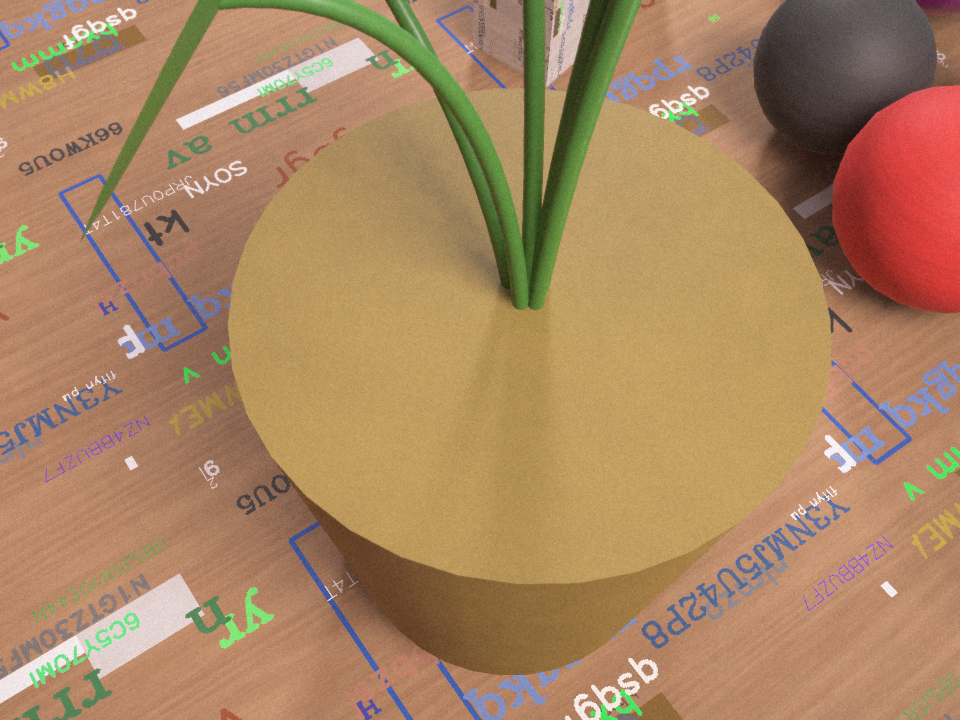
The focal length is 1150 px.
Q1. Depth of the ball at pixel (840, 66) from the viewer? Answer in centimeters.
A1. around 40.7 centimeters

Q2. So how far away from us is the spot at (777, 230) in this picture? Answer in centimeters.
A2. around 27.7 centimeters

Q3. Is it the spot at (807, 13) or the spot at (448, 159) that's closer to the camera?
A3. the spot at (448, 159)

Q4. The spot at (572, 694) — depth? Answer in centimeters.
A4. around 33.9 centimeters

